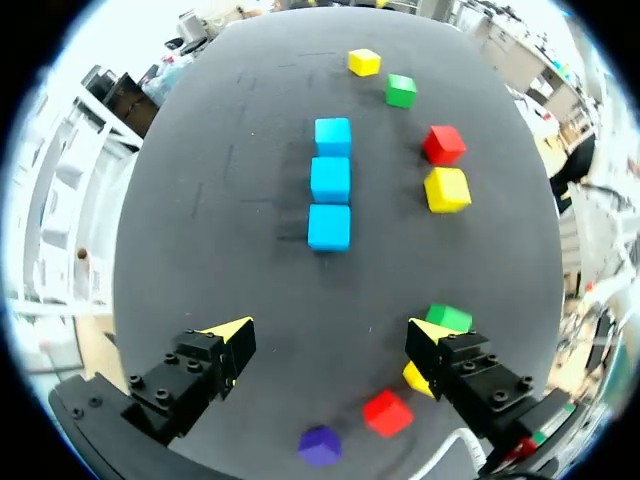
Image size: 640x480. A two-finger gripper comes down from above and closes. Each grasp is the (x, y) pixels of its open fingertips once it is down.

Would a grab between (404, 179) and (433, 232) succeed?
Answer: No

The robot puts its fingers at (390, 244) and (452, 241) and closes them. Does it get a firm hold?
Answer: No

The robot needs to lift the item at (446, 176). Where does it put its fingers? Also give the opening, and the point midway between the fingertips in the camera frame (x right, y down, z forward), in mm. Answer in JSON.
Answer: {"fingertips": [[429, 169], [457, 220]], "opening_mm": 56, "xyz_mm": [110, -49, 178]}

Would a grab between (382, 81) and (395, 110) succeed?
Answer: Yes

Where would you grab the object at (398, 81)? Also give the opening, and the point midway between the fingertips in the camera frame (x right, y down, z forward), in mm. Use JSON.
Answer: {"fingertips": [[377, 92], [418, 99]], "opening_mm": 53, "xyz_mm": [84, -184, 202]}

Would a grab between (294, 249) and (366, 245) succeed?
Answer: Yes

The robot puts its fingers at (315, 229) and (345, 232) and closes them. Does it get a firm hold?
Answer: No

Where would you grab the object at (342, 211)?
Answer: [[299, 232], [361, 232]]

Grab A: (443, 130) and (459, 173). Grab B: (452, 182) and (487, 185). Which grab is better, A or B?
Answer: A

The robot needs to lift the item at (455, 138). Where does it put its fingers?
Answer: [[420, 151], [461, 160]]

